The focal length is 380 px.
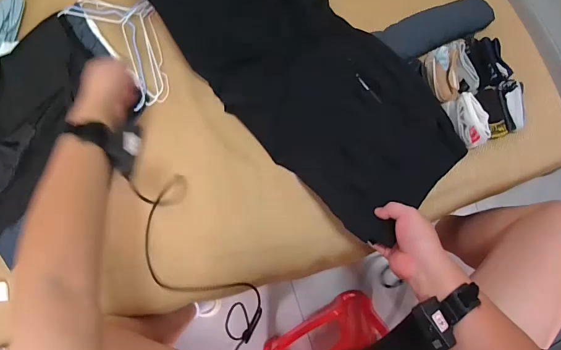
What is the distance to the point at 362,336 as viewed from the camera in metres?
0.698

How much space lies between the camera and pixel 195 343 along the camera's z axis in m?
1.096

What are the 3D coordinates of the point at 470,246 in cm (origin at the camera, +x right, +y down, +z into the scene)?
(36.3, 12.8, 64.4)

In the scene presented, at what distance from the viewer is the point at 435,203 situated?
600 millimetres

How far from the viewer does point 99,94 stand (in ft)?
1.496

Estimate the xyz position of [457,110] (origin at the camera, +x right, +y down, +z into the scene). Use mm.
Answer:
(297, -110, 580)

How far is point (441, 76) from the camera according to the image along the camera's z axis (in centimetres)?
60.9

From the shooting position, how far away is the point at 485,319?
1.288 feet

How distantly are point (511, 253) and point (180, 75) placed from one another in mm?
661

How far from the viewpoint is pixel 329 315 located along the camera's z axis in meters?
0.876

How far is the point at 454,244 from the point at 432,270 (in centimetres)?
29.0

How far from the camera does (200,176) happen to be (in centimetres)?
66.5

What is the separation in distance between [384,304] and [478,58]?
64.7 cm

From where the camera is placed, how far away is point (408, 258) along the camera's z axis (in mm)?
475

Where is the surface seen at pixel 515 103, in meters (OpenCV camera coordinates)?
(0.429, -0.134, 0.583)

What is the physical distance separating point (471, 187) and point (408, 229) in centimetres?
20.0
